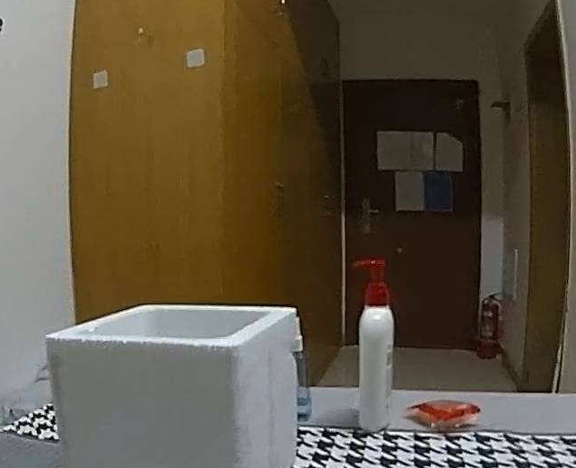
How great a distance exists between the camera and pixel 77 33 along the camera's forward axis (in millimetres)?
1851

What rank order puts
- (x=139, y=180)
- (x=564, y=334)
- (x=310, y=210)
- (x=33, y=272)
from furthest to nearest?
(x=310, y=210)
(x=564, y=334)
(x=139, y=180)
(x=33, y=272)

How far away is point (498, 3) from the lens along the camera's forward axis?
138.67 inches

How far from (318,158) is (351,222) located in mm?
990

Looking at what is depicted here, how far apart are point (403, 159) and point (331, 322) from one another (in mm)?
1362

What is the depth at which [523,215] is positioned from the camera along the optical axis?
310.7 centimetres

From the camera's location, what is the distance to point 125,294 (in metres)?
1.827

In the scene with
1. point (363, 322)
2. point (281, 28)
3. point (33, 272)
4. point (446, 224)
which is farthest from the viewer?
point (446, 224)

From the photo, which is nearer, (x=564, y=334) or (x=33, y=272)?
(x=33, y=272)

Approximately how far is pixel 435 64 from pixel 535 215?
66.71 inches

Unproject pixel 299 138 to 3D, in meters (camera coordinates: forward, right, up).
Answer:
(2.793, 0.057, 0.489)

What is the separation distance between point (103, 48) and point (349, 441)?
66.79 inches

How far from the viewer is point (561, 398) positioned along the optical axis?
0.699 metres

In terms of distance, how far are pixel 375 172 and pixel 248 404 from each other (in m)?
3.878

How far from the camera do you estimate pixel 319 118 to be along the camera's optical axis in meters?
3.326

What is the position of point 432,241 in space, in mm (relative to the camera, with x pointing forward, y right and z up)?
(4067, 1083, -35)

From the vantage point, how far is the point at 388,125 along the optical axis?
13.556 feet

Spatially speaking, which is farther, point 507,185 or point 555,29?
point 507,185

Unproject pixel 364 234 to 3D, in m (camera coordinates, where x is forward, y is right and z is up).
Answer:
(4.191, 0.584, -0.001)

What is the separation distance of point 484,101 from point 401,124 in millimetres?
668

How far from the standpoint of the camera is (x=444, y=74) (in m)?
4.012

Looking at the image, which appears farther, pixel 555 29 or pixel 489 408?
pixel 555 29

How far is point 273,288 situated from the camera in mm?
2308
